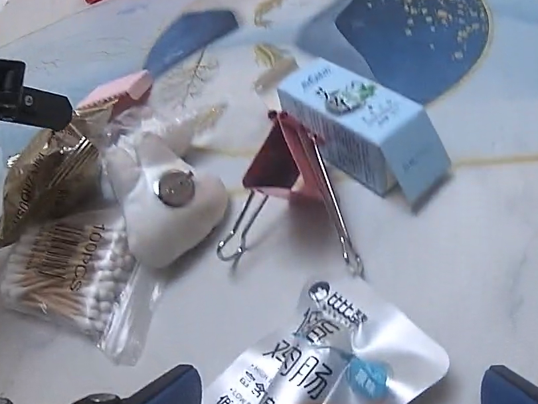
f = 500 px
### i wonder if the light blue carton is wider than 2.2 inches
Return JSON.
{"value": false}

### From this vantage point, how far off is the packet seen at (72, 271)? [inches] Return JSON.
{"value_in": 8.2}

